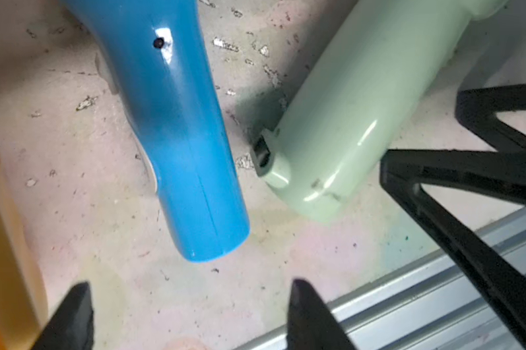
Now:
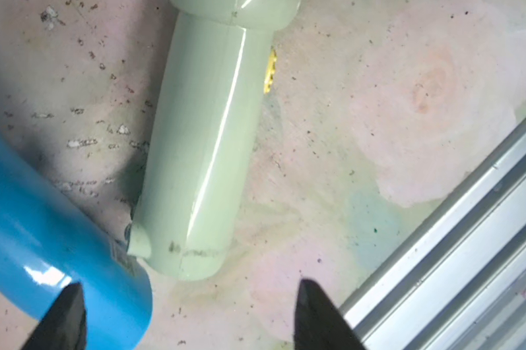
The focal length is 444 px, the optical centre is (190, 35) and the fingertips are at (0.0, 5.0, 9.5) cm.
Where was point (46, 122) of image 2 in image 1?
[205, 10]
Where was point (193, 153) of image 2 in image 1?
[364, 103]
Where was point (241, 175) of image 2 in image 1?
[386, 141]
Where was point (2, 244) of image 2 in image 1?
[180, 102]
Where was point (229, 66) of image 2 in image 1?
[423, 36]
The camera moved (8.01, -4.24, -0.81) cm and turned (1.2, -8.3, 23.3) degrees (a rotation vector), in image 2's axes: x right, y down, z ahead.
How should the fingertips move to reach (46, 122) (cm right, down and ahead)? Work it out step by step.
Match in image 1: (205, 10)
Lens distortion: small
Corrected for the turn = (205, 10) rotated by (-1.2, 8.3, -23.3) degrees = (259, 2)
Disparity in x = 259 - 46 = 213 px
Pixels from centre = 259 - 190 = 69 px
Depth = (focal length * move right - pixels from centre * move ahead) / disparity = (444 * 8.01 - 69 * (-0.81)) / 213 = (3556.44 - (-55.89)) / 213 = 3612.33 / 213 = 17.0 cm
Right of the camera ~ -5.5 cm
Down from the camera ~ 3.1 cm
From the fingertips = (right, down, depth) - fingertips = (-5.5, 3.1, 17.0) - (0.0, 5.0, 9.5) = (-5.5, -1.9, 7.5) cm
Would closing now pinch that exact spot? no
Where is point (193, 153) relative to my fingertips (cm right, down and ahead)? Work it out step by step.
Match in image 1: (364, 103)
Lens distortion: small
Corrected for the turn = (364, 103) rotated by (-1.2, 8.3, -23.3) degrees = (458, 24)
Disparity in x = 458 - 193 = 265 px
Pixels from centre = 458 - 190 = 268 px
Depth = (focal length * move right - pixels from centre * move ahead) / disparity = (444 * 8.01 - 268 * (-0.81)) / 265 = (3556.44 - (-217.08)) / 265 = 3773.52 / 265 = 14.2 cm
Right of the camera ~ 0.1 cm
Down from the camera ~ 3.5 cm
From the fingertips = (right, down, depth) - fingertips = (0.1, 3.5, 14.2) - (0.0, 5.0, 9.5) = (0.1, -1.5, 4.7) cm
Would closing now pinch that exact spot? no
